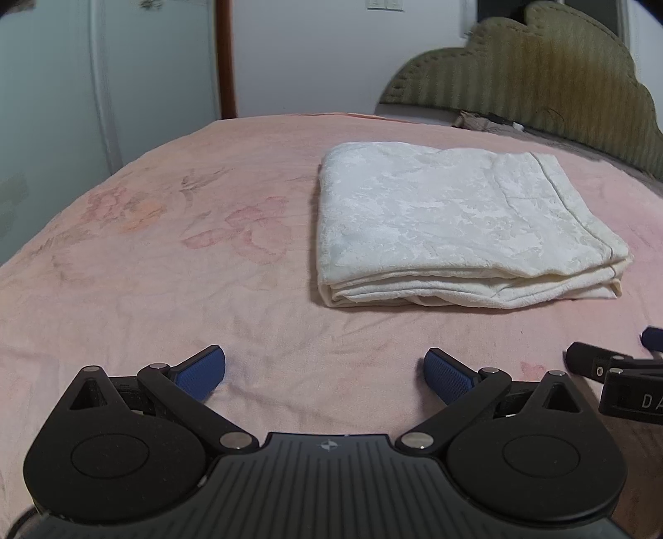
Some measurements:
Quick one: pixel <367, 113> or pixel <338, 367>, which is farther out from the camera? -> pixel <367, 113>
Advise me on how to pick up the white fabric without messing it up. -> Grip all layers together, lift gently and keep it level.
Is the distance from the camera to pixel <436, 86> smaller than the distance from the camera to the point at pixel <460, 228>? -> No.
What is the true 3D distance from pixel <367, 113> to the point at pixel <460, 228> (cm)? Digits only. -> 135
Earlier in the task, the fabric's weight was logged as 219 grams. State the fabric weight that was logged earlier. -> The logged fabric weight was 219 grams.
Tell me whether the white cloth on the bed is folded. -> Yes, the white cloth is folded.
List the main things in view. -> A bed with a pink floral cover, a folded white cloth, an olive headboard, a pale wall with a switch plate, and black gripper jaws with blue pads are in view.
